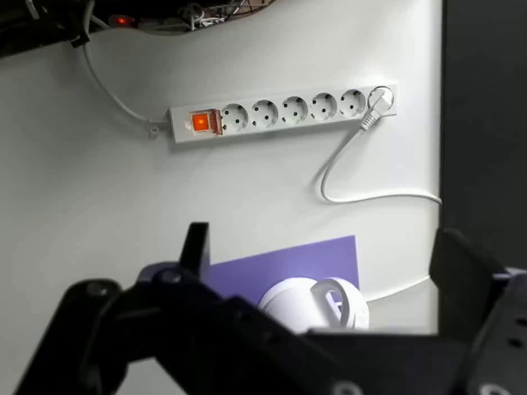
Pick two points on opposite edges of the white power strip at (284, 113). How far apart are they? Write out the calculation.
Physical size ≈ 4.8 cm
Opposite edges: (282, 94), (286, 128)
Apparent size = sqrt((286 - 282)^2 + (128 - 94)^2) = 34 px
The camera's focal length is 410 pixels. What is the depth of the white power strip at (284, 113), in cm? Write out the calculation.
Distance from the camera = focal length * physical size / apparent size = 410 * 4.8 / 34 = 57.9 cm
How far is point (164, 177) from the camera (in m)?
0.608
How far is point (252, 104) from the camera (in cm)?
57.5
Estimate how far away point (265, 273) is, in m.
0.680
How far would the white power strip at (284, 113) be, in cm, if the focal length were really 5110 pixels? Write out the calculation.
Distance from the camera = focal length * physical size / apparent size = 5110 * 4.8 / 34 = 721.4 cm
